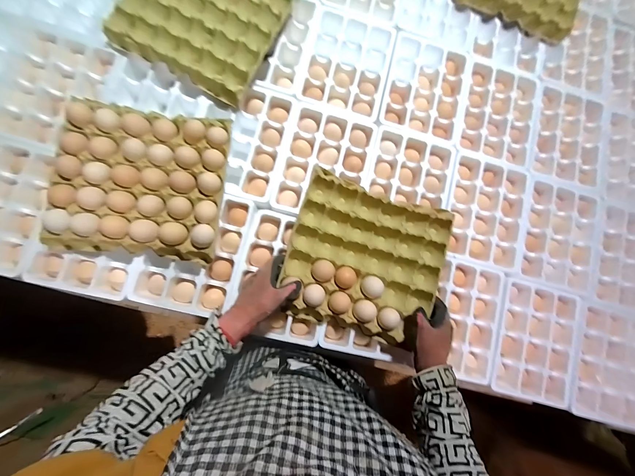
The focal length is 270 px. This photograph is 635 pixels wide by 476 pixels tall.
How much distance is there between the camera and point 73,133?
0.482 metres

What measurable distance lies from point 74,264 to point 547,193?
1.012 meters

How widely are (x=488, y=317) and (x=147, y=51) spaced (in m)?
0.896

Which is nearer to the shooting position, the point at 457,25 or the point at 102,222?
the point at 102,222

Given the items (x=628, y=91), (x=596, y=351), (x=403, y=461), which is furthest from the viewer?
(x=628, y=91)

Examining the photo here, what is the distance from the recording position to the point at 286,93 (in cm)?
58.3

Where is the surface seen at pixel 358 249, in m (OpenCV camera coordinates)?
(0.080, 0.022, 0.531)

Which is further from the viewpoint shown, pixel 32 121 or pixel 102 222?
pixel 32 121

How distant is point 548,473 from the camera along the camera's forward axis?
82.9cm

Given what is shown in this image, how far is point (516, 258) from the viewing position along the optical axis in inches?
23.46

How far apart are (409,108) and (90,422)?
74.0cm

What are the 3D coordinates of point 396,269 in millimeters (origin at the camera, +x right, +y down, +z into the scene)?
(165, 67, 563)

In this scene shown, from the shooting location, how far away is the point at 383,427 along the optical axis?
0.287 metres

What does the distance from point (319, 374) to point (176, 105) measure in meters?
0.612

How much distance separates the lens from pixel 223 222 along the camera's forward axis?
0.548m

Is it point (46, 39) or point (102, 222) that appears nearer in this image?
point (102, 222)

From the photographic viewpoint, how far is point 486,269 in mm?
600

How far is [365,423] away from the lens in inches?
11.44

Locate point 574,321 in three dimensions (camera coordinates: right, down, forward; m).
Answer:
(0.576, 0.186, 0.604)

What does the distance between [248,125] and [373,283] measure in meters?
0.427

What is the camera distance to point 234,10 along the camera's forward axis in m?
0.547

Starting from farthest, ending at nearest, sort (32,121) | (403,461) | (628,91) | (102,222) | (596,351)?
(628,91)
(596,351)
(32,121)
(102,222)
(403,461)

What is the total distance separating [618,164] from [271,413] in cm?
91.7
